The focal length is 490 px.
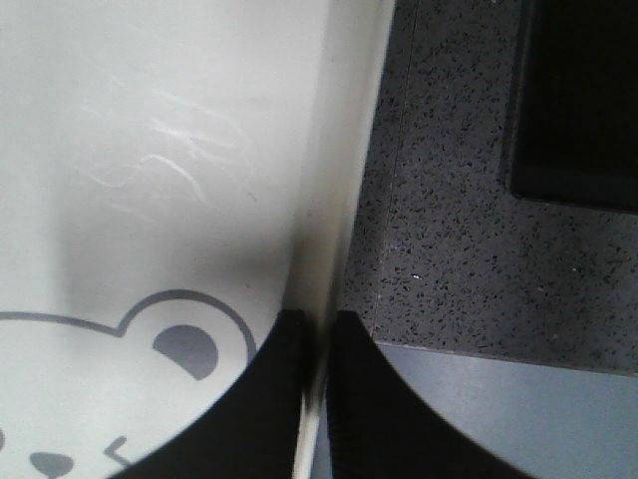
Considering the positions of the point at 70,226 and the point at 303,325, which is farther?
the point at 70,226

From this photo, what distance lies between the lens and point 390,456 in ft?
0.205

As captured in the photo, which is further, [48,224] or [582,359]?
[582,359]

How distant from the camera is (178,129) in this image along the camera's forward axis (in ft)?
0.433

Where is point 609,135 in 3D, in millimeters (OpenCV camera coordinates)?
(147, -44, 254)

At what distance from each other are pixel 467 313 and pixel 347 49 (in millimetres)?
173

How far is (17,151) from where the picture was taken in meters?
0.131

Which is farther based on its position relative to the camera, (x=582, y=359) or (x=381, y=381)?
(x=582, y=359)

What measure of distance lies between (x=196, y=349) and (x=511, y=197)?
18.3cm

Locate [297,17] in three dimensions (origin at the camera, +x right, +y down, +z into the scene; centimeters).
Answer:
(-0.6, -5.3, 12.8)

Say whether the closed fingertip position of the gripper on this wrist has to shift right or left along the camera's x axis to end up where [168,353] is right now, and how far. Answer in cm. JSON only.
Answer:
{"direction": "left", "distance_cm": 4.5}

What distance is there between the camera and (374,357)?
9.2cm

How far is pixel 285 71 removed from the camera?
13.0cm

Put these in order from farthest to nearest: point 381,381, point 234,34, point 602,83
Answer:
point 602,83 → point 234,34 → point 381,381

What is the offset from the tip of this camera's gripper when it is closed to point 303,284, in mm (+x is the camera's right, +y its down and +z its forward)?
(-5, -13, 16)

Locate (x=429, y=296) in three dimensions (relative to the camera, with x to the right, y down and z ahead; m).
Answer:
(0.057, 0.039, 0.258)

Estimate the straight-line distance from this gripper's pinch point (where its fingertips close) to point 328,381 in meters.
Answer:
0.019

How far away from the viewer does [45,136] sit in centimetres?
13.0

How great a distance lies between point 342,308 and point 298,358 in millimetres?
168

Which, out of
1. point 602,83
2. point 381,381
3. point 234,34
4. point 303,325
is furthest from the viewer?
point 602,83

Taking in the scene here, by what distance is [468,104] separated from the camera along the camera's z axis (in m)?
0.255

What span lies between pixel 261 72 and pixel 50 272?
81mm

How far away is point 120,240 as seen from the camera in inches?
5.42

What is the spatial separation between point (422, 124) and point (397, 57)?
0.036m

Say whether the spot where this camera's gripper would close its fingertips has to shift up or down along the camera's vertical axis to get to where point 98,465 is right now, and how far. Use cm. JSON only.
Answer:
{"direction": "down", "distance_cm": 4.3}

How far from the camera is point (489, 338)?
0.850 ft

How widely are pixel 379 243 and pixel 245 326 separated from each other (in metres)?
0.125
